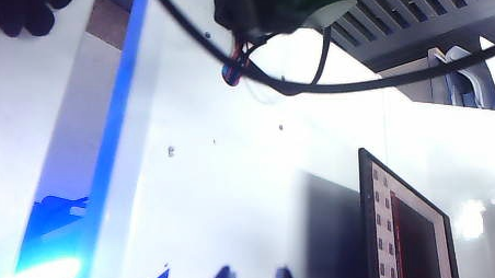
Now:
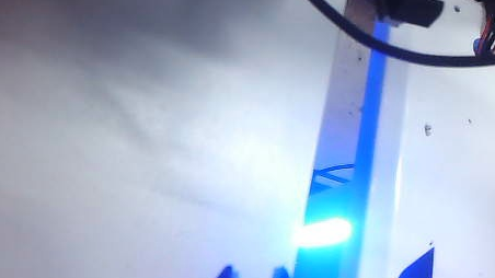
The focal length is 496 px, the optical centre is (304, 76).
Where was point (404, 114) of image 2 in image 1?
[147, 137]
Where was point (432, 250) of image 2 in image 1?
[166, 272]
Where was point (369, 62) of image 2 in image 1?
[112, 84]
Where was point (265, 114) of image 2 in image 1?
out of view
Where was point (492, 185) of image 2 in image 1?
[232, 202]
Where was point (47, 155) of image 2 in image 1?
out of view
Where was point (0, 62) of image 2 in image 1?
out of view
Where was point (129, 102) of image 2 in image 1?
out of view
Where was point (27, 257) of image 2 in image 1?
out of view
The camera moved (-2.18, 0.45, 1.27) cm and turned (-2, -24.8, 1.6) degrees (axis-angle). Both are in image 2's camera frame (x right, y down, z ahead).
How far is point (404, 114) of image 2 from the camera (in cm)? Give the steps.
Match in image 1: (147, 137)
Lens distortion: small
Without the rotation = (147, 137) rotated by (2, 24.8, -1.6) degrees = (369, 118)
Disparity in x = 369 - 404 = -35 px
Pixels from centre = 369 - 304 = 65 px
Depth = (focal length · move right - pixels from centre · move ahead) / disparity = (496 · (-2.18) - 65 · 1.27) / (-35) = (-1081.28 - 82.55) / (-35) = -1163.83 / (-35) = 33.3 cm
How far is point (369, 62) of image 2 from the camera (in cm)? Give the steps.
Match in image 1: (112, 84)
Lens distortion: small
Without the rotation = (112, 84) rotated by (2, 24.8, -1.6) degrees = (336, 69)
Disparity in x = 336 - 369 = -33 px
Pixels from centre = 336 - 304 = 32 px
Depth = (focal length · move right - pixels from centre · move ahead) / disparity = (496 · (-2.18) - 32 · 1.27) / (-33) = (-1081.28 - 40.64) / (-33) = -1121.92 / (-33) = 34.0 cm
